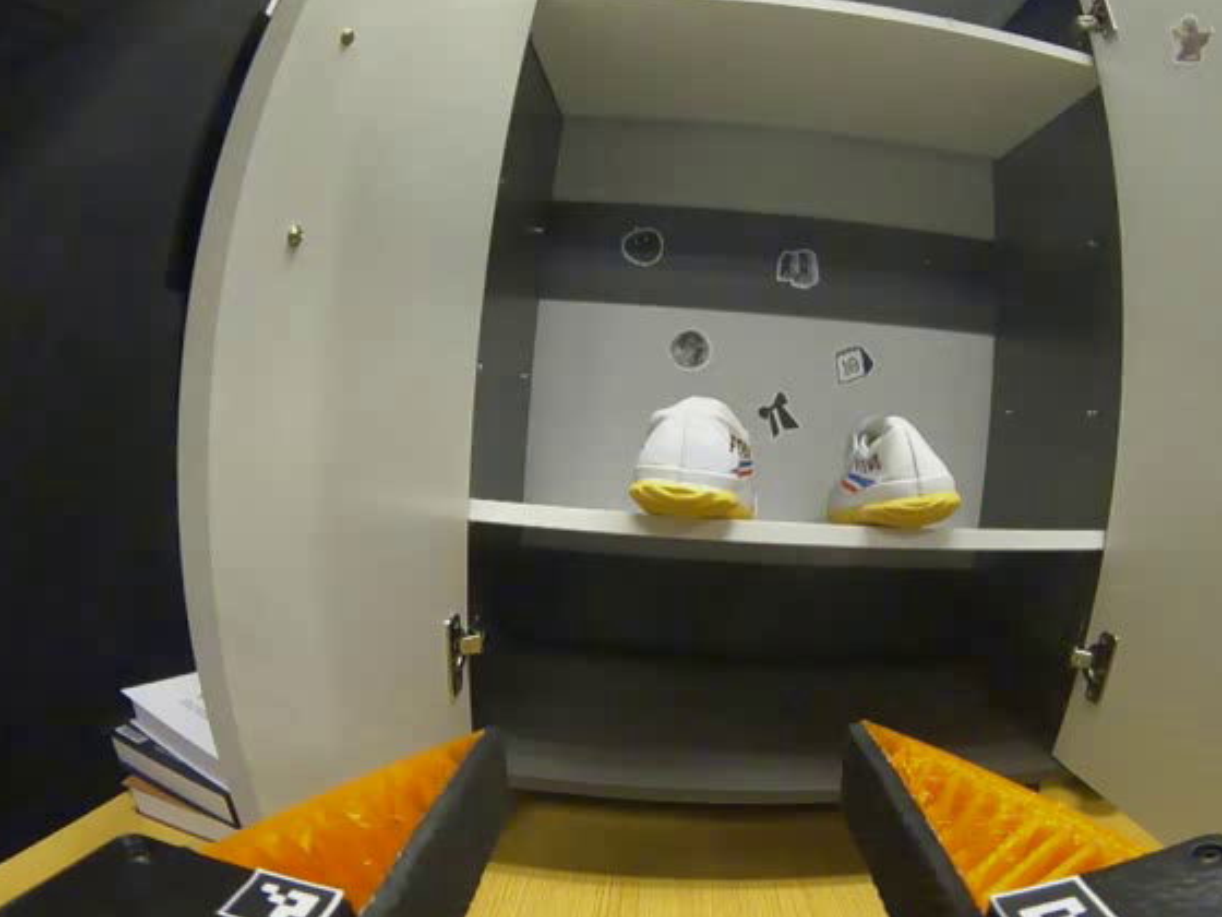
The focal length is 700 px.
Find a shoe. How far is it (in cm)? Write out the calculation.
Pixel: (695, 468)
Endpoints: (638, 458), (751, 458)
Span in the image = 751 − 638 = 113 px
Real span ≈ 6.7 cm
Depth = focal length × real span / span in the image = 700 × 6.7 / 113 = 41.5 cm
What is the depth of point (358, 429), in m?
0.28
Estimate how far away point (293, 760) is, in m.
0.21
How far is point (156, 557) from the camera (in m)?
0.68
